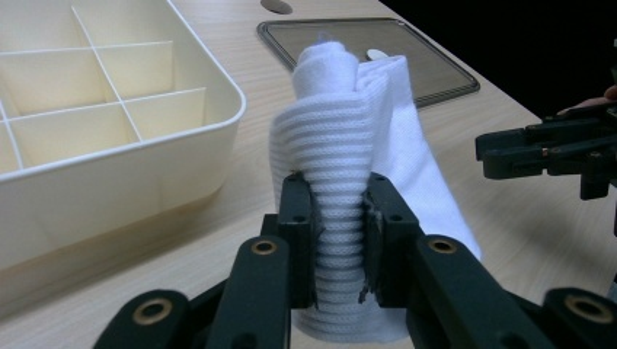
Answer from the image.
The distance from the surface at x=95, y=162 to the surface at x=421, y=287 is 6 inches.
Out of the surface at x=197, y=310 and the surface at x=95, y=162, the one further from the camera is the surface at x=95, y=162.
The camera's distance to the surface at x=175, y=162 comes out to 7 inches.
